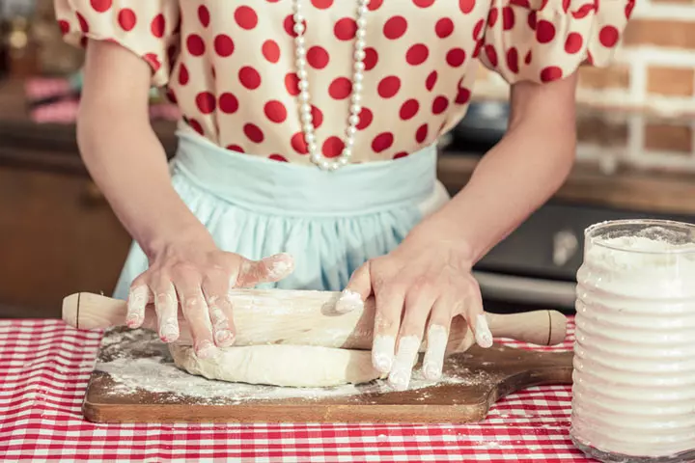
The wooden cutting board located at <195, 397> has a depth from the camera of 135 cm.
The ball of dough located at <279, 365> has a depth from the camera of 138 cm.
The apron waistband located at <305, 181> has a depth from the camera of 159 cm.
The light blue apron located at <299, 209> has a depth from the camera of 160 cm.
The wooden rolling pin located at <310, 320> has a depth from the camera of 142 cm.
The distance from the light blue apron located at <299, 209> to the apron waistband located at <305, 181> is 3 cm.
